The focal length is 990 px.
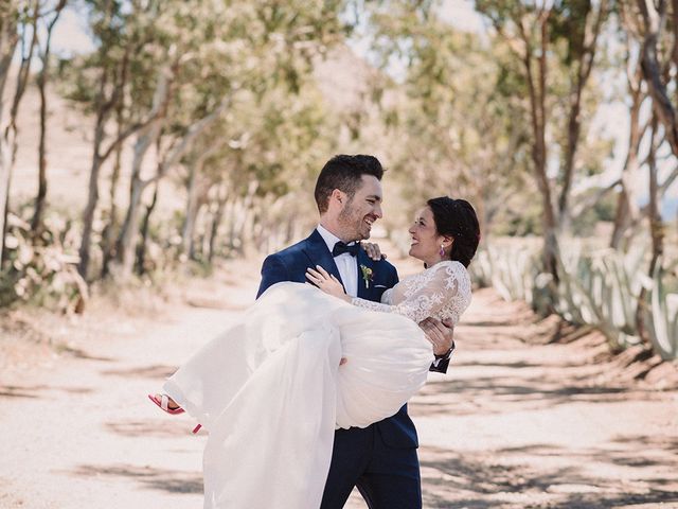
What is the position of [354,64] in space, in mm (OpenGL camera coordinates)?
(383, 4739, -24641)

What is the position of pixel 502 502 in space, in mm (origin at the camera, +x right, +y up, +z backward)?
(1240, -1875, -7492)

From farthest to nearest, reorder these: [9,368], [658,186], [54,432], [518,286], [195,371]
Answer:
[518,286]
[658,186]
[9,368]
[54,432]
[195,371]

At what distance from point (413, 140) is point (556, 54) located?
25.0m

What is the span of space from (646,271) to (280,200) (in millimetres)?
44403

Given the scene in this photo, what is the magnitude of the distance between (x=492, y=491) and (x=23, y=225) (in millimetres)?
11178

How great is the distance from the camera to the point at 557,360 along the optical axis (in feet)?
53.8

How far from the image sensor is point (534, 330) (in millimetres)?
21031

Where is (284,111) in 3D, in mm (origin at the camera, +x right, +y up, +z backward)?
(-1969, 5143, -35688)

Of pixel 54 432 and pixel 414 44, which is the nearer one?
pixel 54 432

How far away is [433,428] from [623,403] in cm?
297

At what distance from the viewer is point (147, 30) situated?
19.7 m

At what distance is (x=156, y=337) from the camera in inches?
701

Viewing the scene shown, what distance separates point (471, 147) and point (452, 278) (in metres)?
42.3

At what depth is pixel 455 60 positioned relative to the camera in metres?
35.0

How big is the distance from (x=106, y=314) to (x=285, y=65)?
25.3ft

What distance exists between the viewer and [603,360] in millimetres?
15641

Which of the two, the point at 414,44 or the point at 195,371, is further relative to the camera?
the point at 414,44

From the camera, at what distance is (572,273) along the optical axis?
61.1 feet

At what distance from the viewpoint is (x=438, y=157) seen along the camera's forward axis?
5238cm

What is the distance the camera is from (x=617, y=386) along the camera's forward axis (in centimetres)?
1341

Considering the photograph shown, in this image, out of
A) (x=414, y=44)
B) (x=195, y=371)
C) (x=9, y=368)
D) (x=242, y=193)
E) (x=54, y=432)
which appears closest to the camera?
(x=195, y=371)

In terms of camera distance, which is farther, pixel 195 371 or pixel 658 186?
pixel 658 186
